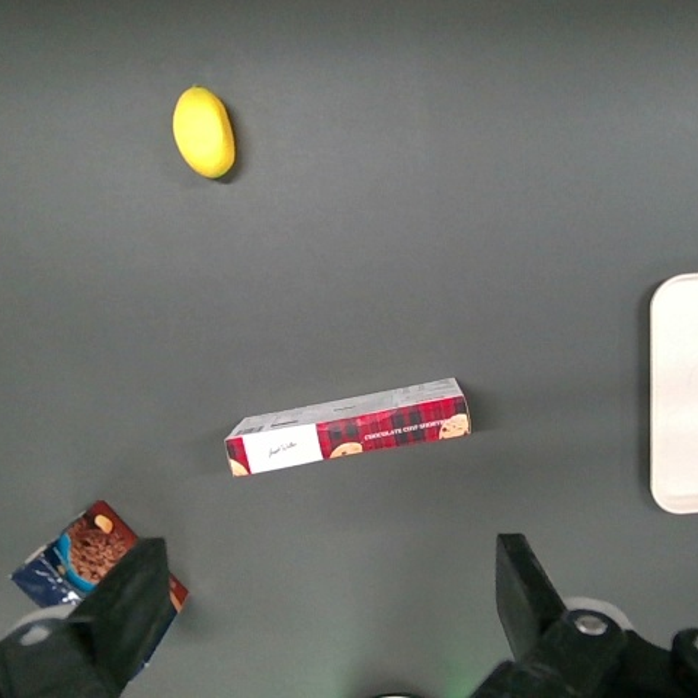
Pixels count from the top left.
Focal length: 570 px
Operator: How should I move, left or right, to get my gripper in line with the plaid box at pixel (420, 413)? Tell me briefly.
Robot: Should be right.
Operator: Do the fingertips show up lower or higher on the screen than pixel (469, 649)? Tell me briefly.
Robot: The fingertips are higher in the image.
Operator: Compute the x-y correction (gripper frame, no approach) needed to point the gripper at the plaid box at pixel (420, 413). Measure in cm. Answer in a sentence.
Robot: Shift 6.4 centimetres right and 6.4 centimetres down.
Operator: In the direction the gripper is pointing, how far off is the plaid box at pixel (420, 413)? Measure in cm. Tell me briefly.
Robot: 37.1 centimetres or so.
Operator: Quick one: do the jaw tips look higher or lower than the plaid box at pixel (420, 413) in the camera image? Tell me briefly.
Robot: In the camera image, the jaw tips appear lower than the plaid box at pixel (420, 413).
